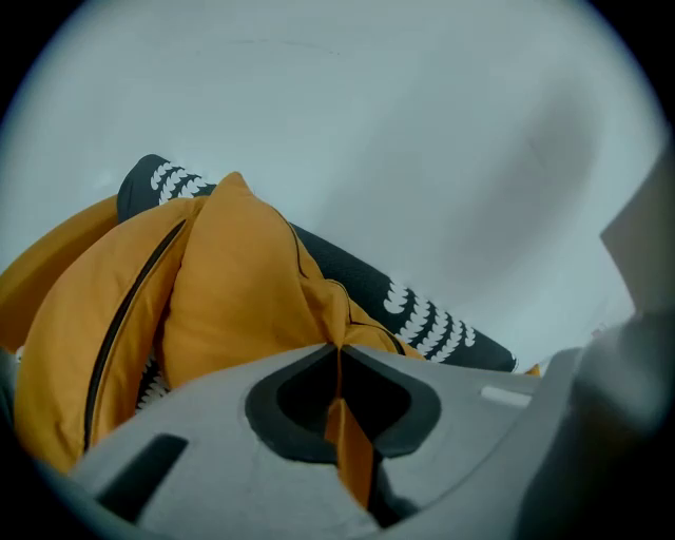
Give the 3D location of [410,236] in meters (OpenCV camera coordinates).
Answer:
(0.131, -0.056, 0.267)

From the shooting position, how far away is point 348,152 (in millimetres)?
211

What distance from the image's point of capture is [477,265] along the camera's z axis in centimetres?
26.6

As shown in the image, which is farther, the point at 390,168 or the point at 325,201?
the point at 325,201

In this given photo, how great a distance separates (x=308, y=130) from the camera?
19.9cm

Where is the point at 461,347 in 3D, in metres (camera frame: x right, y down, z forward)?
(0.317, 0.205, 0.323)

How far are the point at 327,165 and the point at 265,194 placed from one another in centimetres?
13.1

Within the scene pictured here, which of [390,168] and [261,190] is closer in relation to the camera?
[390,168]

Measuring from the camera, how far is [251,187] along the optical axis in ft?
0.878

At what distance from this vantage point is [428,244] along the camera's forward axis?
0.267 m

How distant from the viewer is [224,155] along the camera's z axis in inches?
9.28

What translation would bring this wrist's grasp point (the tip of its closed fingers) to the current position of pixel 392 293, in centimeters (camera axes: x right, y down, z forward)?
(9.9, -0.3, 18.8)

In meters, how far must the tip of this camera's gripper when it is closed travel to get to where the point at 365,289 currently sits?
0.185

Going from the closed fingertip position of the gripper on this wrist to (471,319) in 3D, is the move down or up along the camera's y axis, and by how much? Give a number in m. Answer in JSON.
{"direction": "down", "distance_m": 0.085}

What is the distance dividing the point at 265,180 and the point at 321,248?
0.164 meters

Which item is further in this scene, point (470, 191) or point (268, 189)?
point (268, 189)

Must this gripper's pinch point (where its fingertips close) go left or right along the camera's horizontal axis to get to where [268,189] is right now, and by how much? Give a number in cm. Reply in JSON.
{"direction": "left", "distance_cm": 13.6}

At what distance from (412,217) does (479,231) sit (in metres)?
0.134

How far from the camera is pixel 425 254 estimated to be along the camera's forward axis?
28.0 centimetres

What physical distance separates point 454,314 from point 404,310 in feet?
0.572

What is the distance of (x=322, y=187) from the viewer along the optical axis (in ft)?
0.815

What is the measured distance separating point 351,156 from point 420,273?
0.250 meters

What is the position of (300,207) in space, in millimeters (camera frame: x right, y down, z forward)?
(-68, -110, 275)

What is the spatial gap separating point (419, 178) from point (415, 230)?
0.285ft

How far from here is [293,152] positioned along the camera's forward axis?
22.2 cm
